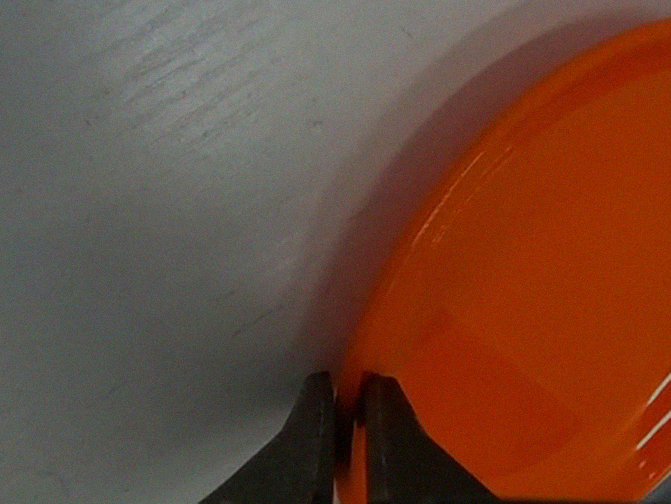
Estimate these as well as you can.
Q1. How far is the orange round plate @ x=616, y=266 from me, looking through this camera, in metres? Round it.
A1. 0.18

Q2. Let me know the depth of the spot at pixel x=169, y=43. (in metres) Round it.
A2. 0.11

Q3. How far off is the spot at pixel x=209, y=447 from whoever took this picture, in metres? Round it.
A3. 0.14

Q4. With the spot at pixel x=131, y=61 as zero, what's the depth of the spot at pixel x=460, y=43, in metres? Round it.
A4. 0.03

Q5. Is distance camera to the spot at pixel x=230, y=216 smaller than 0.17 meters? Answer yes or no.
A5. yes

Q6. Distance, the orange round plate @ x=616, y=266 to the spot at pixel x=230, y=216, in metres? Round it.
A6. 0.11

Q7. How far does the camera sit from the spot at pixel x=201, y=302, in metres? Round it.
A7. 0.13

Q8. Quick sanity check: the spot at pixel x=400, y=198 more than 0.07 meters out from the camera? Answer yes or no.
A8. yes

